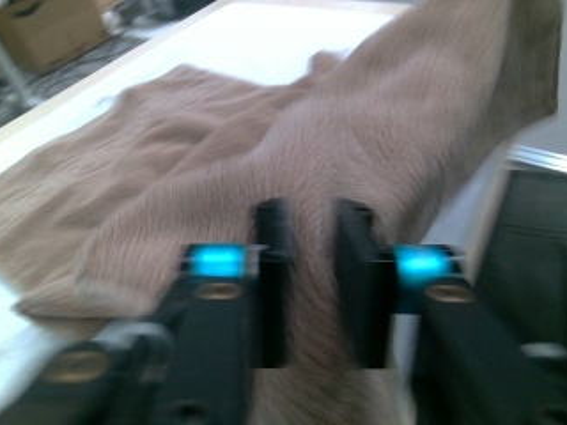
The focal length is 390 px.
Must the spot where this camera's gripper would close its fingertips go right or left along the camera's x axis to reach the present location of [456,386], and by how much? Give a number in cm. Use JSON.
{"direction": "right", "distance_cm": 1.9}

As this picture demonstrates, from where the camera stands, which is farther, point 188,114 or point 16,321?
point 188,114

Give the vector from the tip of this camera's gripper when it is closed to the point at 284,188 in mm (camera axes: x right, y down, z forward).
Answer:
(-6, -17, 43)

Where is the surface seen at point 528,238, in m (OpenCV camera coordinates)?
(0.220, 0.023, 0.349)

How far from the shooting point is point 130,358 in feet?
0.20

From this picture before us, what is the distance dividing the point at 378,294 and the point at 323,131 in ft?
0.35

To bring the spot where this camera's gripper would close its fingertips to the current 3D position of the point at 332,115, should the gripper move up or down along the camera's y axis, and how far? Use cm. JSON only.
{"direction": "up", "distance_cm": 5.3}

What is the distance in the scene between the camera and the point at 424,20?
204mm

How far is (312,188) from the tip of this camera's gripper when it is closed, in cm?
4.0

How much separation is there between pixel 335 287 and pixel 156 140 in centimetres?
31.8

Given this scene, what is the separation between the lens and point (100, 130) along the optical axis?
0.44 meters

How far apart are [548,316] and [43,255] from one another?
428 millimetres

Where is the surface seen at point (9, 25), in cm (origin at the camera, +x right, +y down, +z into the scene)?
(-137.9, -94.2, 188.3)

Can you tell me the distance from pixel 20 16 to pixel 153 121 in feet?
6.77

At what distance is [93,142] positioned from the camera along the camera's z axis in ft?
1.40

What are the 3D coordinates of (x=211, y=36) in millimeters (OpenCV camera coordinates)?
(-114, -278, 601)

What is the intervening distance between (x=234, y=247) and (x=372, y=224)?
37mm

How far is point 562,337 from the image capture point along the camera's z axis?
0.32 meters

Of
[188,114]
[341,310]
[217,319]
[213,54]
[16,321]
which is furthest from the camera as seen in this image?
[213,54]

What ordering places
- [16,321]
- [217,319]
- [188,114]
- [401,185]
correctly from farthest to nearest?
1. [188,114]
2. [16,321]
3. [401,185]
4. [217,319]

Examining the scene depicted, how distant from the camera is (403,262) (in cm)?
8.3

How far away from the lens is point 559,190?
37.0cm

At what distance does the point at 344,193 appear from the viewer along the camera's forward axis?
0.476 feet

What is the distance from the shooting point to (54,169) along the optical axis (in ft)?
1.31

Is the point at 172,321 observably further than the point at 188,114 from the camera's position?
No

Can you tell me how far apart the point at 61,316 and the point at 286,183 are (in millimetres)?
200

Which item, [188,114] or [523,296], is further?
[188,114]
